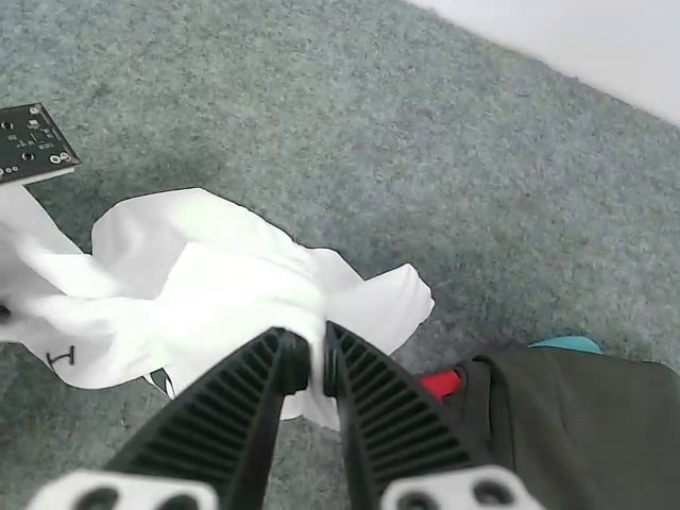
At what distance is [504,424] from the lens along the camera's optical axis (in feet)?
0.849

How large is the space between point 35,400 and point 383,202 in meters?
0.268

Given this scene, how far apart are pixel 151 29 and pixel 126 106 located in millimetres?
69

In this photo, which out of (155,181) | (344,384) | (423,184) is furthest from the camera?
(423,184)

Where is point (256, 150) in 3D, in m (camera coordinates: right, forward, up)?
(-0.071, 0.363, 0.080)

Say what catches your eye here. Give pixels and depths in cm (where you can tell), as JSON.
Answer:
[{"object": "teal garment", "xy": [563, 342], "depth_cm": 33.9}, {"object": "red garment", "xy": [441, 384]}, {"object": "dark garment", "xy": [574, 415], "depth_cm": 29.1}]

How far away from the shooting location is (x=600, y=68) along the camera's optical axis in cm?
43.1

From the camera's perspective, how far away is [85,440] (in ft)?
0.973

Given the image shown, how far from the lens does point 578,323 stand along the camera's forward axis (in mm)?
383

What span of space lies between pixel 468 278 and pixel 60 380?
11.37 inches

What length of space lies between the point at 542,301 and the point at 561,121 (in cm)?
16.6

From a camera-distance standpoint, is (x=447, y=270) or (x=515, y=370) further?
(x=447, y=270)

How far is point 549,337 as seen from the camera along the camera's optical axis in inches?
14.72

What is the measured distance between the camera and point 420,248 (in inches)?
14.60

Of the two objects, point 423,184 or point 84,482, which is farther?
point 423,184

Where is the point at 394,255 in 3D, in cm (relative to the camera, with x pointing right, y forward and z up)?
(3.4, 36.5, 0.0)

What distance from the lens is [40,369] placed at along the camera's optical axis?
30.1 cm

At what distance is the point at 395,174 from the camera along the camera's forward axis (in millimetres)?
382
